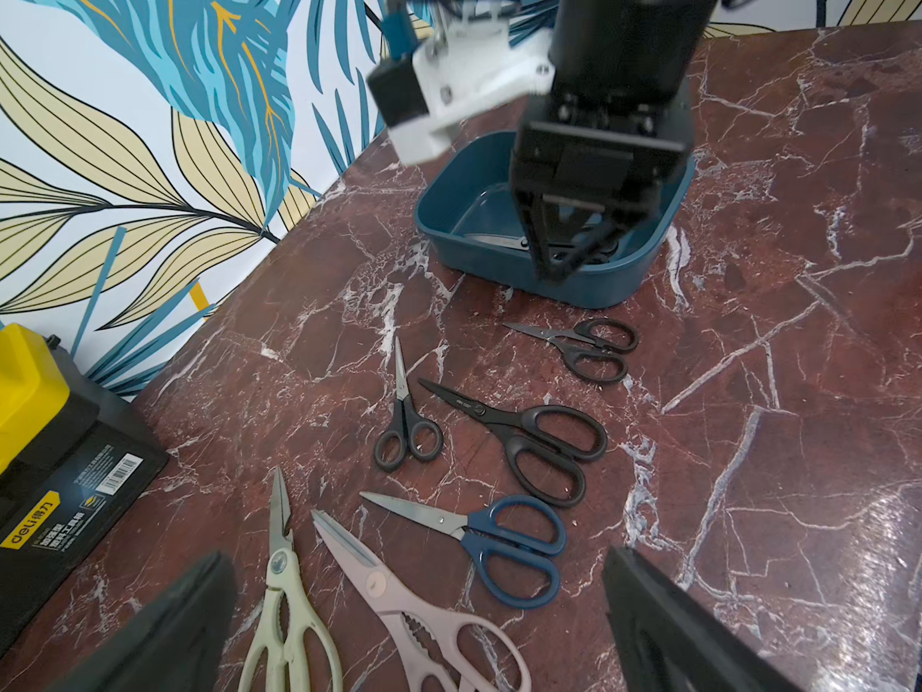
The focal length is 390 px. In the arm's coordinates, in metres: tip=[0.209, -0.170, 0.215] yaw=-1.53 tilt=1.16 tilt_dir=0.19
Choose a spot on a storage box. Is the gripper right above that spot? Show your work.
Storage box: at (488, 270)
Where the gripper would land: (522, 627)
Offset right in the picture ≈ 0.016 m, after correcting for the viewing angle (in raw pixels, the point is left of the landing spot)
Offset up in the picture ≈ 0.279 m
Picture right, in the arm's axes = (cos(yaw), sin(yaw)) = (cos(-1.53), sin(-1.53)) = (0.041, -0.999)
Picture up, in the arm's axes = (-sin(yaw), cos(yaw)) = (0.999, 0.041)
Move = offset right × picture right + offset up × picture up = 0.016 × (0.041, -0.999) + 0.279 × (0.999, 0.041) = (0.279, -0.005) m
Goal = tip + move = (0.209, -0.170) + (0.279, -0.005) = (0.488, -0.175) m
Distance to move = √(0.279² + (-0.005)²) = 0.279 m
Lined up (within 0.02 m)? 0.279 ≥ 0.02, so no
